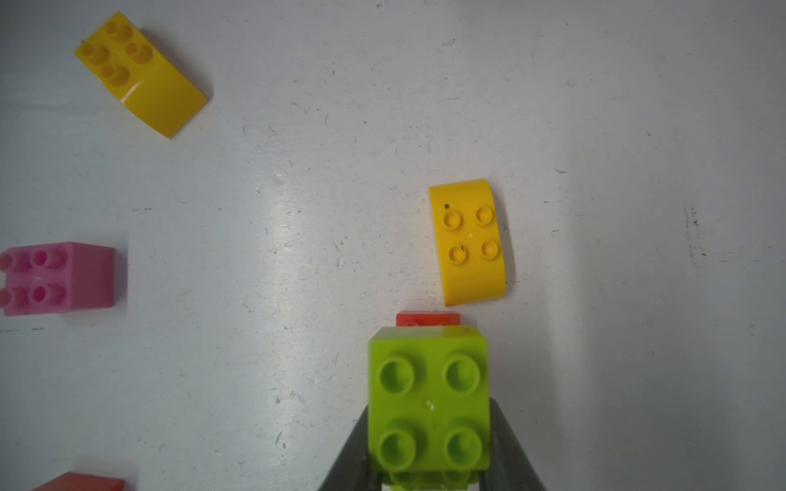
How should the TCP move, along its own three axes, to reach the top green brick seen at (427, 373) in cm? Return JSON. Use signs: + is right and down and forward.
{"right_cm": 0.1, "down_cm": -2.9, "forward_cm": -1.0}
